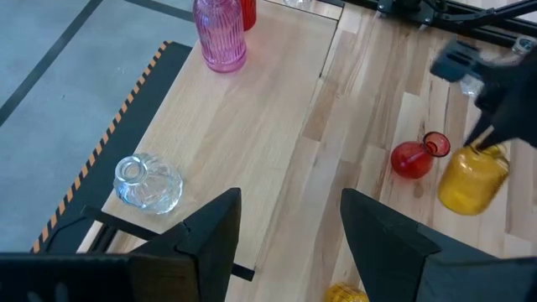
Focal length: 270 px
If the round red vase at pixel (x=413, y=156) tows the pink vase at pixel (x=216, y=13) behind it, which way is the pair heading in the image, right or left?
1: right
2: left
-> 1: right
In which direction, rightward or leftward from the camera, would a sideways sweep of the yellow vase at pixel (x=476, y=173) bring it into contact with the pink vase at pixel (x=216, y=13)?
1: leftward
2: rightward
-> 1: leftward
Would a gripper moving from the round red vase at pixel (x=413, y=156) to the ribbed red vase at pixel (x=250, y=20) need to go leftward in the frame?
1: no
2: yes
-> 2: yes
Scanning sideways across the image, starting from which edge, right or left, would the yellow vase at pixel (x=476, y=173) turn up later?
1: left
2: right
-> 1: left
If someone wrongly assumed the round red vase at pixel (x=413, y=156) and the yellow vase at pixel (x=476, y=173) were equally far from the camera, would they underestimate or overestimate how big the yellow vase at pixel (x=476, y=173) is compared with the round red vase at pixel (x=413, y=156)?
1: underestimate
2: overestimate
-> 2: overestimate
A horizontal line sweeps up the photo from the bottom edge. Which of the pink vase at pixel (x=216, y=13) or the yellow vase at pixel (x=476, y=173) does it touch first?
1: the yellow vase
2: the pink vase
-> 1: the yellow vase
